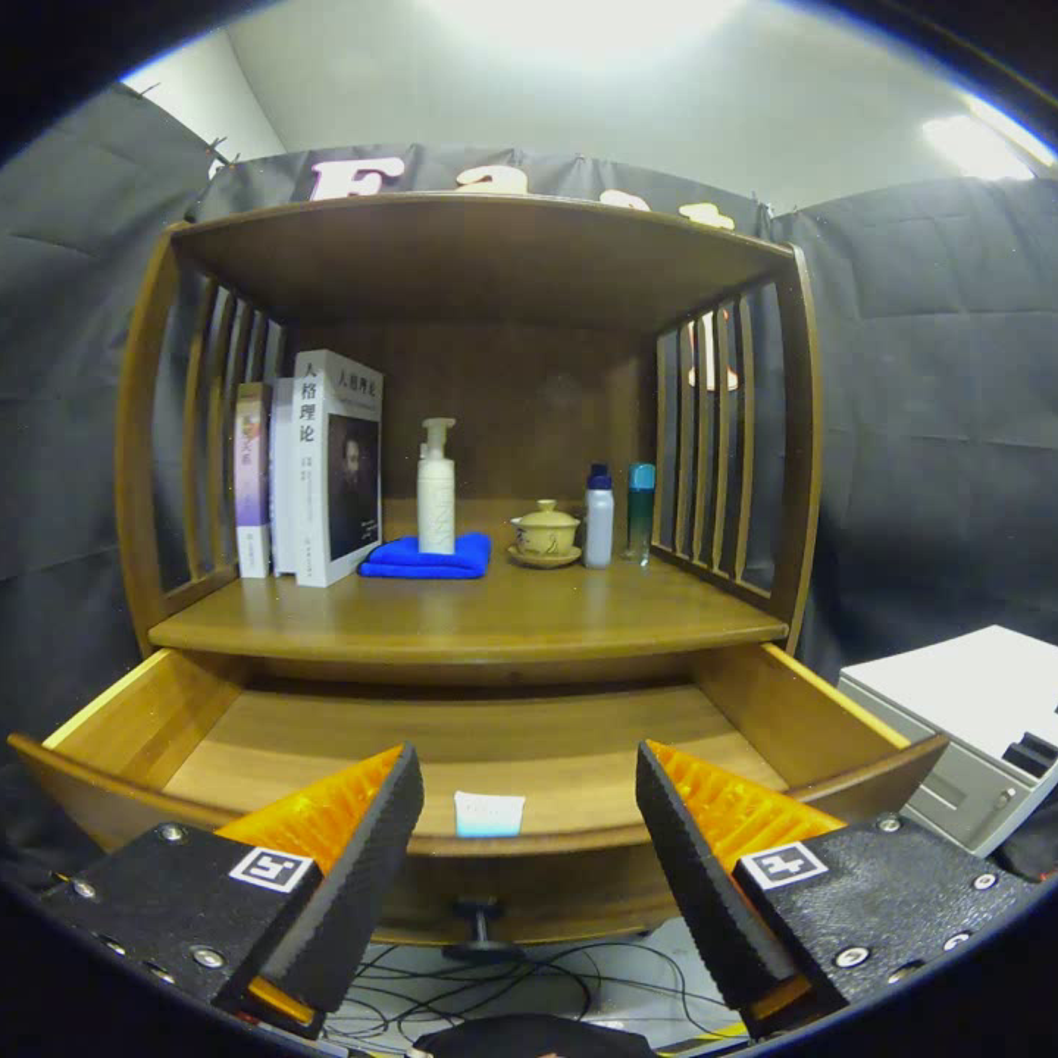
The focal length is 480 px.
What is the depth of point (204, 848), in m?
0.062
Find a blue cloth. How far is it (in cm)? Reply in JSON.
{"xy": [397, 560], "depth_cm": 49.2}
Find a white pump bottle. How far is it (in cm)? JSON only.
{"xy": [435, 468], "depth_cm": 52.5}
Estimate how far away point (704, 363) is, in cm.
49.7
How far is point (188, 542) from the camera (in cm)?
36.1
